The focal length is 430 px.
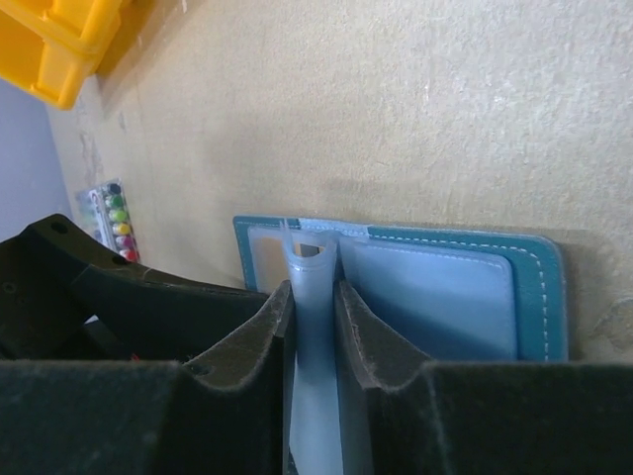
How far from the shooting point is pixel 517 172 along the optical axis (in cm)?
10.3

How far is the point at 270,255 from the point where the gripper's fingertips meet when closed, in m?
0.044

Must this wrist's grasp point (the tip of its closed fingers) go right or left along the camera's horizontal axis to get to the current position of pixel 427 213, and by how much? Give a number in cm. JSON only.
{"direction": "right", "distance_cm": 3.3}

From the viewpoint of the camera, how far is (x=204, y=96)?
21.9 centimetres

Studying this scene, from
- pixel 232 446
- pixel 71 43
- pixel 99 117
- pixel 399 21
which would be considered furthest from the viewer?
pixel 99 117

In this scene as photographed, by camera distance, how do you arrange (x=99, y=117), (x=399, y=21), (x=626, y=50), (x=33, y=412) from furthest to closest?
(x=99, y=117) > (x=399, y=21) > (x=626, y=50) > (x=33, y=412)

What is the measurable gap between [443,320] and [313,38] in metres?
0.103

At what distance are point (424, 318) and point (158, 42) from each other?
218 mm

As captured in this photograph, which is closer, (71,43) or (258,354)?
(258,354)

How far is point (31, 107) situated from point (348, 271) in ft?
2.111

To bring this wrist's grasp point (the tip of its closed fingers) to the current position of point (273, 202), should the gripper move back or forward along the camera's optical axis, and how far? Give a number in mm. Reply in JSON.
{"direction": "forward", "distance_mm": 42}

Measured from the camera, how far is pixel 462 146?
113mm

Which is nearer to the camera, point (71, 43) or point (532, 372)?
point (532, 372)

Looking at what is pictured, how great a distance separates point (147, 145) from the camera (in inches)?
11.82

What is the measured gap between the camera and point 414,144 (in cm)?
12.5

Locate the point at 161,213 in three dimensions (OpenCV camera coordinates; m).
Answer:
(-0.112, -0.017, 0.312)

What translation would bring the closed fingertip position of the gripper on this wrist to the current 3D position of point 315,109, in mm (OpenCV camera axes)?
(0, -64, 6)

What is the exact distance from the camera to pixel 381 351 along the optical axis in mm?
83

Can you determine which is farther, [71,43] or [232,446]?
[71,43]

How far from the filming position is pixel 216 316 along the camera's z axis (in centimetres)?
18.3

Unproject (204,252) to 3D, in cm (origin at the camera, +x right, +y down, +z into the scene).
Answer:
(-7.0, 1.0, 26.7)

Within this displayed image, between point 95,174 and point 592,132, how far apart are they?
18.18 inches

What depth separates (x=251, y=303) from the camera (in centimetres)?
17.9

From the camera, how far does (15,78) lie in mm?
327

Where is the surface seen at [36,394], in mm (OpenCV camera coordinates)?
(-21, 12, 32)

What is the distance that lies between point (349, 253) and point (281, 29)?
0.285 ft

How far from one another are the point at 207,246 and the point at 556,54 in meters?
0.212
